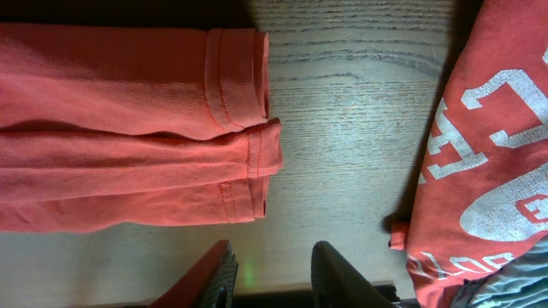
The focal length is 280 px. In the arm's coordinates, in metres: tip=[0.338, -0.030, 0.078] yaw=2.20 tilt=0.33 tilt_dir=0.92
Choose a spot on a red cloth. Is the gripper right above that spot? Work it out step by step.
Red cloth: at (132, 103)
Going straight down, the gripper lands at: (260, 142)
Error right in the image ≈ -0.050 m
Error up in the image ≈ 0.029 m
Image right, in the arm's axes = (cos(yaw), sin(yaw)) = (cos(2.20), sin(2.20)) = (-0.589, 0.808)
Image up, in the arm's axes = (-sin(yaw), cos(yaw)) = (-0.808, -0.589)
Move = error right × image right + error up × image up = -0.050 × (-0.589, 0.808) + 0.029 × (-0.808, -0.589) = (0.006, -0.057) m
New position = tip + move = (0.338, -0.030) + (0.006, -0.057) = (0.344, -0.087) m
Distance to move = √(0.006² + (-0.057)²) = 0.057 m
Lined up (within 0.02 m)? 0.057 ≥ 0.02, so no
